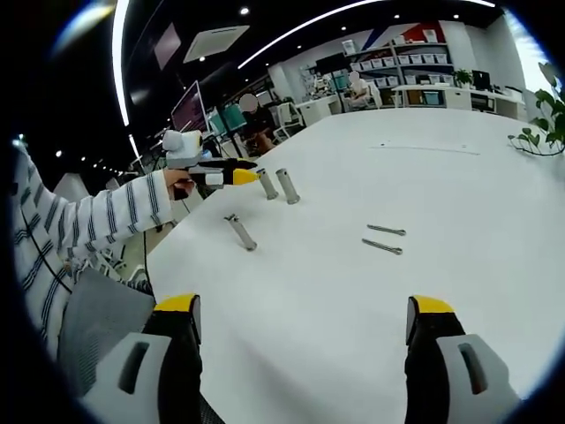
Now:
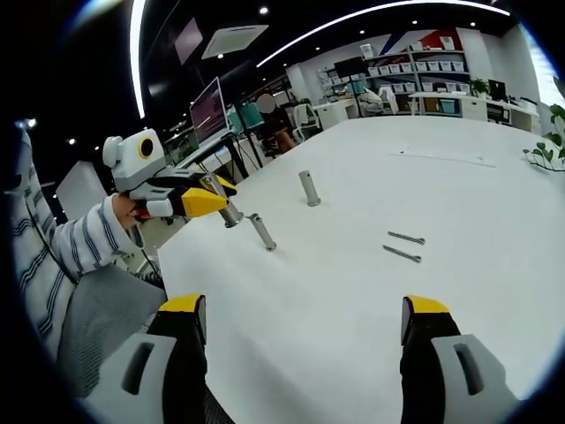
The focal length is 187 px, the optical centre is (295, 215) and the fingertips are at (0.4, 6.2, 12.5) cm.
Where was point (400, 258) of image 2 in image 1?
[380, 251]
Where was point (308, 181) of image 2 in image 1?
[286, 179]
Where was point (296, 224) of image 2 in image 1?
[275, 223]
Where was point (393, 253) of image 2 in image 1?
[372, 246]
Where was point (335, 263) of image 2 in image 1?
[314, 260]
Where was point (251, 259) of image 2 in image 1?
[232, 260]
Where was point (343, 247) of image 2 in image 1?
[322, 243]
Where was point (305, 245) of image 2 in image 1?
[284, 243]
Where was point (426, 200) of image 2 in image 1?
[408, 190]
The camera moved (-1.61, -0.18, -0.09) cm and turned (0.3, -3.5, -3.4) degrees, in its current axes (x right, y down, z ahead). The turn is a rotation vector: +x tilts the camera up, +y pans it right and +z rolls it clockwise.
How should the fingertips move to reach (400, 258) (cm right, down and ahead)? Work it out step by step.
Same point in image 1: (380, 251)
Lens distortion: too large to triangulate
Estimated depth ≈ 18.8 cm
Right of the camera ≈ 12.2 cm
Down from the camera ≈ 4.9 cm
From the fingertips = (right, down, depth) − fingertips = (12.2, 4.9, 18.8) − (0.4, 6.2, 12.5) = (11.8, -1.3, 6.3) cm
Would closing now pinch that exact spot? no
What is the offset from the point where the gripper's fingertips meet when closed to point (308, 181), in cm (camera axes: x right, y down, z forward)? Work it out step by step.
Same point in image 1: (286, 179)
Lens distortion: small
With the camera's turn undone = (286, 179) rotated by (-0.3, 3.5, 3.4) degrees = (300, 180)
Disparity in x = 300 − 308 = -8 px, too small to triangulate
Estimated depth ≈ 31.9 cm
Right of the camera = (x − centre x) × depth / focal length = (308 − 295) × 31.9 / 187 = 2.2 cm
Down from the camera = (y − centre y) × depth / focal length = (181 − 215) × 31.9 / 187 = -5.8 cm
From the fingertips = (right, down, depth) − fingertips = (2.2, -5.8, 31.9) − (0.4, 6.2, 12.5) = (1.8, -12.0, 19.4) cm
Would closing now pinch that exact spot? no
